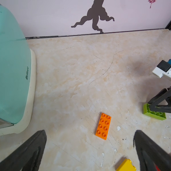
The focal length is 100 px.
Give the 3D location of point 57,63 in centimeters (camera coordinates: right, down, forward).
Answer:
(-11.3, -8.3, 38.8)

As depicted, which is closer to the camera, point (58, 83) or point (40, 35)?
point (58, 83)

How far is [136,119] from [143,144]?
0.870 feet

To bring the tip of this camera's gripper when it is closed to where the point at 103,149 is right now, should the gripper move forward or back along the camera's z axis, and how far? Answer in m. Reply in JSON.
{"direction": "forward", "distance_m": 0.166}

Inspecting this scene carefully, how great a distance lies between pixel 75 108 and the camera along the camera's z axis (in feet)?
1.011

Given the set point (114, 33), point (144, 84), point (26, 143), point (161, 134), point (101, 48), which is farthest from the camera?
point (114, 33)

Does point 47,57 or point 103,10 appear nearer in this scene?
point 47,57

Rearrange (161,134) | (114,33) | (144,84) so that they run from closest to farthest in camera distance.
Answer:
(161,134)
(144,84)
(114,33)

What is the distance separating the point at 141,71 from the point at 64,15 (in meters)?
0.430

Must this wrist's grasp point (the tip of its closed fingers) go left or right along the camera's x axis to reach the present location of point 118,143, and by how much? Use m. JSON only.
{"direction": "right", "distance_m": 0.092}

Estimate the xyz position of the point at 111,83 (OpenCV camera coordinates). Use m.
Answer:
(0.101, -0.007, 0.370)

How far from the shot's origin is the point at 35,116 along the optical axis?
28.4 cm

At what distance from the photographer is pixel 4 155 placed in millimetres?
237

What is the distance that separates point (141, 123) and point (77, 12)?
20.22 inches

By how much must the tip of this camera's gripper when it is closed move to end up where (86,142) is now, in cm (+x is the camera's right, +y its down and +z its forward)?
(0.0, 9.8, 17.0)

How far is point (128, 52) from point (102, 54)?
0.147 meters

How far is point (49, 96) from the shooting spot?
31.8 centimetres

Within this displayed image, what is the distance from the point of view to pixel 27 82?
28.2 centimetres

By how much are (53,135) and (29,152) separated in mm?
208

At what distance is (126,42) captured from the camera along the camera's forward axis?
1.684 feet

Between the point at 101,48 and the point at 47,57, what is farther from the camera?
the point at 101,48

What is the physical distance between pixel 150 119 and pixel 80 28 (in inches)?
19.74

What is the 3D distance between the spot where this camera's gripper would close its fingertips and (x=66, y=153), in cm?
19.8

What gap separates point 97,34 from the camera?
22.22 inches

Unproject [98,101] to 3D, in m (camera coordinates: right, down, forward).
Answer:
(0.046, 0.049, 0.329)

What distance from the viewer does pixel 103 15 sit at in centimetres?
49.6

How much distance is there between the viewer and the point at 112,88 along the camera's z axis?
36.1 centimetres
